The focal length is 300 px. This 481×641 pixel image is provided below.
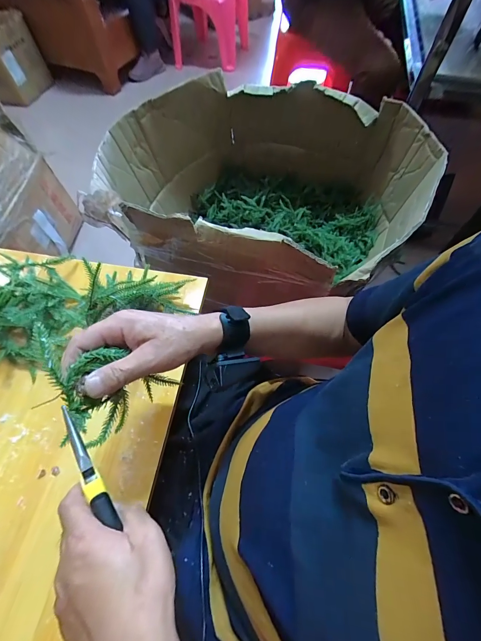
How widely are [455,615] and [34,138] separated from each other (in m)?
2.143

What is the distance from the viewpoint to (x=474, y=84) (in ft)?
2.441

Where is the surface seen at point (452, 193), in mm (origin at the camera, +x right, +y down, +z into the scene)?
(692, -414, 974)

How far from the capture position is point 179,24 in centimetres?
184.8

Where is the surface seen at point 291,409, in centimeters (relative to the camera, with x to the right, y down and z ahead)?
(6.0, 10.4, 34.9)

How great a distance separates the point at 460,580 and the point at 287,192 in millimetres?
1074

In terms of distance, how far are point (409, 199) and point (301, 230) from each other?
0.292 meters

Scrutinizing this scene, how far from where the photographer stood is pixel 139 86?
1722mm

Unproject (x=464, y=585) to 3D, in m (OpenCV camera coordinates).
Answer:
(0.116, 0.138, 0.155)

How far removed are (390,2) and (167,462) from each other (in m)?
1.539

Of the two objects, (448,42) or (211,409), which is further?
(448,42)

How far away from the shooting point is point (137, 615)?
0.196 m

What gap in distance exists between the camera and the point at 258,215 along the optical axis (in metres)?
0.983

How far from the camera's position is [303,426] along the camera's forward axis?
31.5 cm

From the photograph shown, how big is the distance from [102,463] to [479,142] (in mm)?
1177

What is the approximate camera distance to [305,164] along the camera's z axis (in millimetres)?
989

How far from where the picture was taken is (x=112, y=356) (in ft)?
0.912

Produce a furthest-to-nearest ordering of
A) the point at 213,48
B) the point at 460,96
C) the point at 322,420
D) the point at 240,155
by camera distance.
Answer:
the point at 213,48, the point at 240,155, the point at 460,96, the point at 322,420

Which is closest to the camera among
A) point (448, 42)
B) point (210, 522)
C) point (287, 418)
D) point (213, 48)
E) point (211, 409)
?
point (287, 418)

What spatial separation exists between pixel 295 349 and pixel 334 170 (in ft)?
2.681

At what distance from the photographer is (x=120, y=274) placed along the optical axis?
0.522m

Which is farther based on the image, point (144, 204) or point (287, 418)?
point (144, 204)

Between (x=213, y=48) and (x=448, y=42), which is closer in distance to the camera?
(x=448, y=42)
